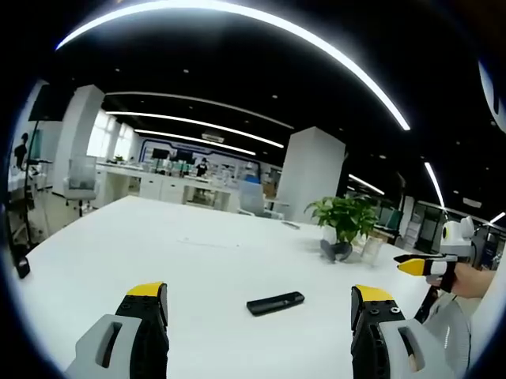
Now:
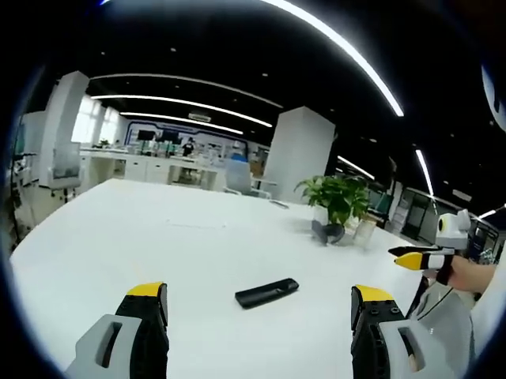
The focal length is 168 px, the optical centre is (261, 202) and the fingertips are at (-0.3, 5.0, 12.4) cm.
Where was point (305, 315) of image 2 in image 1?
[309, 324]
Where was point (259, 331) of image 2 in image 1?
[265, 336]
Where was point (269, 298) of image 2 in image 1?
[276, 308]
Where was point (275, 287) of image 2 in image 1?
[282, 298]
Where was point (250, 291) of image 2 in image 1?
[260, 301]
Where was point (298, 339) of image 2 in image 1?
[301, 344]
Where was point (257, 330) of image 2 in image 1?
[263, 335]
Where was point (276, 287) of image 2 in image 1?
[283, 298]
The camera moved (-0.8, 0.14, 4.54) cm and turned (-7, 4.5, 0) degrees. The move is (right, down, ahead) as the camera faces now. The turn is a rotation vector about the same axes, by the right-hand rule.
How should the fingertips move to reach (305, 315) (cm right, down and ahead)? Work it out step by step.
In image 1: (309, 324)
Lens distortion: too large to triangulate
Estimated depth ≈ 26.8 cm
Right of the camera ≈ 8.7 cm
Down from the camera ≈ 22.4 cm
From the fingertips = (right, down, depth) - fingertips = (8.7, 22.4, 26.8) - (-0.3, 5.0, 12.4) = (9.0, 17.4, 14.4) cm
Would the fingertips close on that exact spot? no
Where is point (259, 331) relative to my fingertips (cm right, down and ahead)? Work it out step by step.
In image 1: (265, 336)
Lens distortion: too large to triangulate
Estimated depth ≈ 21.6 cm
Right of the camera ≈ -0.3 cm
Down from the camera ≈ 21.3 cm
From the fingertips = (right, down, depth) - fingertips = (-0.3, 21.3, 21.6) - (-0.3, 5.0, 12.4) = (0.0, 16.3, 9.2) cm
Would the fingertips close on that exact spot? no
